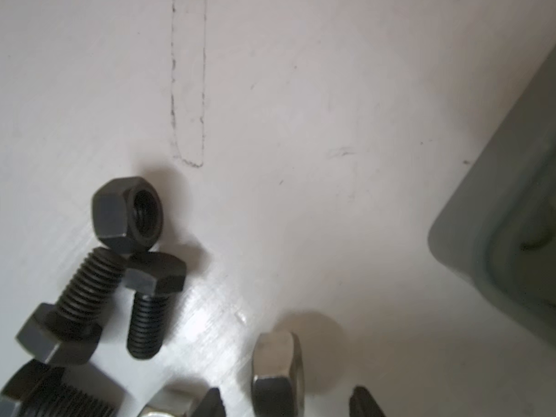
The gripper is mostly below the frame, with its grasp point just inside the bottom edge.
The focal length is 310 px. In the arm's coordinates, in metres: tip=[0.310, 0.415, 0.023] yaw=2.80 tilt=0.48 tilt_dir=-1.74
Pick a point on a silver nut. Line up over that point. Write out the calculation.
Silver nut: pixel (277, 379)
Spot straight below the gripper: (282, 410)
Offset right in the picture ≈ -0.001 m
Offset up in the picture ≈ 0.014 m
Picture right, in the arm's axes = (cos(yaw), sin(yaw)) = (cos(2.80), sin(2.80)) = (-0.942, 0.335)
Picture up, in the arm's axes = (-sin(yaw), cos(yaw)) = (-0.335, -0.942)
Move = offset right * picture right + offset up * picture up = -0.001 * (-0.942, 0.335) + 0.014 * (-0.335, -0.942) = (-0.004, -0.014) m
Target = tip + move = (0.310, 0.415) + (-0.004, -0.014) = (0.306, 0.401) m
Length of the move = sqrt((-0.004)^2 + (-0.014)^2) = 0.015 m
Lined up to begin with (within 0.02 m)? 0.015 < 0.02, so yes
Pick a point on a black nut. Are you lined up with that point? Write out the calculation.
Black nut: pixel (127, 214)
Spot straight below the gripper: (282, 410)
Offset right in the picture ≈ -0.046 m
Offset up in the picture ≈ 0.056 m
Picture right, in the arm's axes = (cos(yaw), sin(yaw)) = (cos(2.80), sin(2.80)) = (-0.942, 0.335)
Picture up, in the arm's axes = (-sin(yaw), cos(yaw)) = (-0.335, -0.942)
Move = offset right * picture right + offset up * picture up = -0.046 * (-0.942, 0.335) + 0.056 * (-0.335, -0.942) = (0.025, -0.068) m
Target = tip + move = (0.310, 0.415) + (0.025, -0.068) = (0.335, 0.347) m
Length of the move = sqrt(0.025^2 + (-0.068)^2) = 0.072 m
Lined up (within 0.02 m)? 0.072 >= 0.02, so no
